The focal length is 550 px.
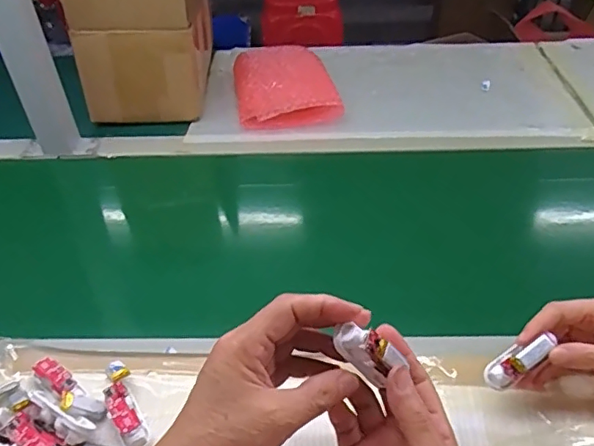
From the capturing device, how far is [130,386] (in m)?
0.445

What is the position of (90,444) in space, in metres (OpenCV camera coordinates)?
(-0.155, 0.166, 0.409)

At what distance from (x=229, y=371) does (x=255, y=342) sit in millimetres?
22

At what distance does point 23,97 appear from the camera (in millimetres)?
708

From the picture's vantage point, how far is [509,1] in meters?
2.478

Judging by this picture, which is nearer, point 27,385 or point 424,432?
point 424,432

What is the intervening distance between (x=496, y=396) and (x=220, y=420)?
0.800 feet

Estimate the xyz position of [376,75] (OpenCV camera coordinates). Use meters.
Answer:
(0.123, -0.226, 0.841)

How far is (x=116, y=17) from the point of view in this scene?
0.677 metres

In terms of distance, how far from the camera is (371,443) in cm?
36.4

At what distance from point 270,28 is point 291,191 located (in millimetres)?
1318

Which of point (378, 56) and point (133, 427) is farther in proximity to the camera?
point (378, 56)

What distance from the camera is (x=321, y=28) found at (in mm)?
2026

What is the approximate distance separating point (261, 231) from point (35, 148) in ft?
1.224

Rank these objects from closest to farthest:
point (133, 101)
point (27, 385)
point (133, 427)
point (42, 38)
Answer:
point (133, 427) < point (27, 385) < point (42, 38) < point (133, 101)

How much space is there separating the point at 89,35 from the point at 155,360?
1.433ft

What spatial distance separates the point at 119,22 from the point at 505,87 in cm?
55.8

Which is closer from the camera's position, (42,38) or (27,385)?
(27,385)

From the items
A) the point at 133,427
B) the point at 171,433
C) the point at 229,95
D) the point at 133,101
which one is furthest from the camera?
the point at 229,95

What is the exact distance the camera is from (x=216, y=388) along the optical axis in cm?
29.9

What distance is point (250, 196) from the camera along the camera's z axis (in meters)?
0.874

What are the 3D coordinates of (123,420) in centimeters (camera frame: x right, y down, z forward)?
(-13.0, 14.8, 40.8)

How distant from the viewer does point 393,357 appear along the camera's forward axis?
1.097 ft
